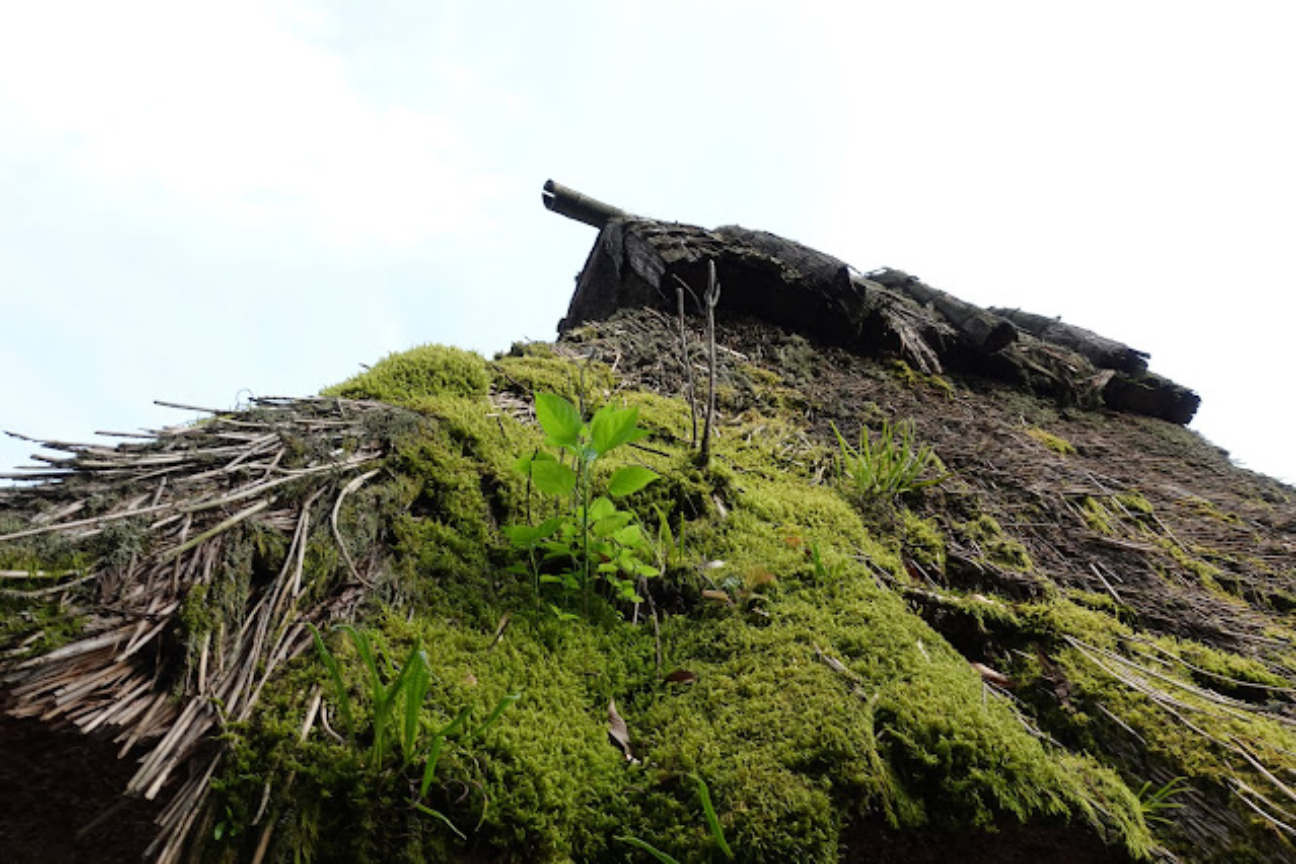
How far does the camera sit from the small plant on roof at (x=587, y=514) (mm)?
Around 744 mm
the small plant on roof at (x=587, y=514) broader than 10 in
No
